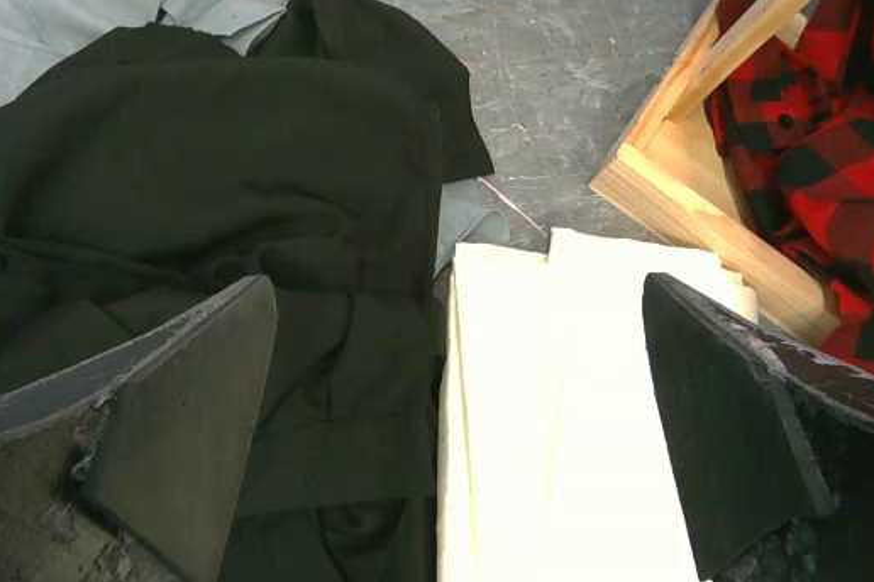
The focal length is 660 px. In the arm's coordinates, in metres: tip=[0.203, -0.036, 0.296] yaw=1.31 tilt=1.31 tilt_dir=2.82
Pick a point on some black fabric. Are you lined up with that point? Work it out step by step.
Black fabric: pixel (168, 168)
Spot straight below the gripper: (370, 405)
Error right in the image: about -0.115 m
Error up in the image: about 0.120 m
Image right, in the arm's axes = (cos(yaw), sin(yaw)) = (cos(1.31), sin(1.31)) = (0.258, 0.966)
Image up, in the arm's axes = (-sin(yaw), cos(yaw)) = (-0.966, 0.258)
Move = error right * image right + error up * image up = -0.115 * (0.258, 0.966) + 0.120 * (-0.966, 0.258) = (-0.146, -0.080) m
Goal = tip + move = (0.203, -0.036) + (-0.146, -0.080) = (0.057, -0.116) m
Length of the move = sqrt((-0.146)^2 + (-0.080)^2) = 0.166 m
Lined up (within 0.02 m)? 0.166 >= 0.02, so no
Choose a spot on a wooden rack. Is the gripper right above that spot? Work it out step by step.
Wooden rack: pixel (664, 176)
Spot straight below the gripper: (370, 405)
Error right in the image: about 0.200 m
Error up in the image: about 0.160 m
Image right, in the arm's axes = (cos(yaw), sin(yaw)) = (cos(1.31), sin(1.31)) = (0.258, 0.966)
Image up, in the arm's axes = (-sin(yaw), cos(yaw)) = (-0.966, 0.258)
Move = error right * image right + error up * image up = 0.200 * (0.258, 0.966) + 0.160 * (-0.966, 0.258) = (-0.103, 0.234) m
Goal = tip + move = (0.203, -0.036) + (-0.103, 0.234) = (0.100, 0.198) m
Length of the move = sqrt((-0.103)^2 + 0.234^2) = 0.256 m
Lined up (within 0.02 m)? 0.256 >= 0.02, so no
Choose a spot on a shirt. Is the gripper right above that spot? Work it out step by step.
Shirt: pixel (856, 134)
Spot straight below the gripper: (370, 405)
Error right in the image: about 0.316 m
Error up in the image: about 0.176 m
Image right, in the arm's axes = (cos(yaw), sin(yaw)) = (cos(1.31), sin(1.31)) = (0.258, 0.966)
Image up, in the arm's axes = (-sin(yaw), cos(yaw)) = (-0.966, 0.258)
Move = error right * image right + error up * image up = 0.316 * (0.258, 0.966) + 0.176 * (-0.966, 0.258) = (-0.088, 0.351) m
Goal = tip + move = (0.203, -0.036) + (-0.088, 0.351) = (0.115, 0.315) m
Length of the move = sqrt((-0.088)^2 + 0.351^2) = 0.362 m
Lined up (within 0.02 m)? 0.362 >= 0.02, so no
